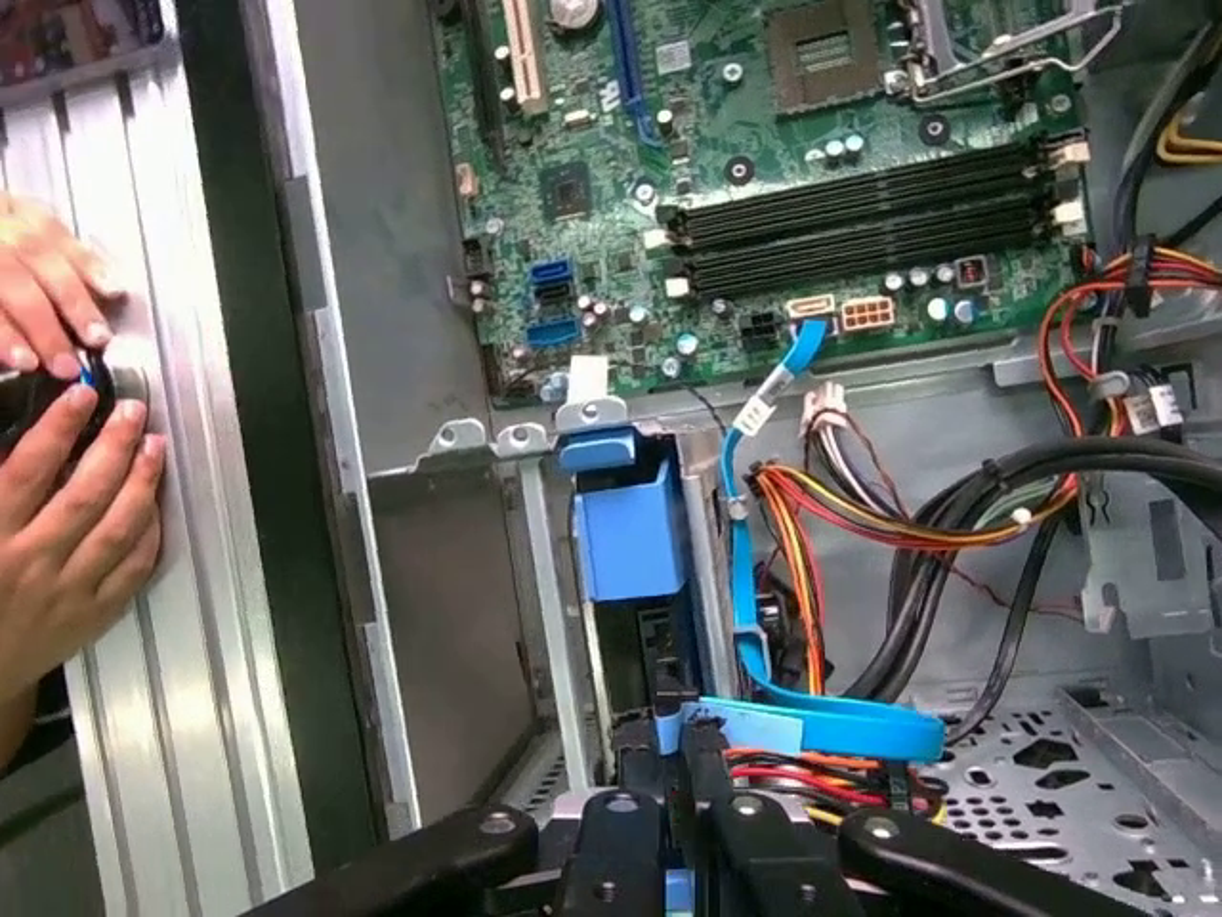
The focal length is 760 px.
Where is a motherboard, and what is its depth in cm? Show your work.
Pixel: (694, 180)
Endpoints: (460, 204), (1087, 147)
Apparent span = √((1087 - 460)² + (204 - 147)²) = 630 px
Real span ≈ 24.3 cm
Depth = focal length × real span / apparent span = 760 × 24.3 / 630 = 29.3 cm
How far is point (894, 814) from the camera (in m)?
0.109
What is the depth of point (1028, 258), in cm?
28.6
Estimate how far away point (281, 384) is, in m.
0.179
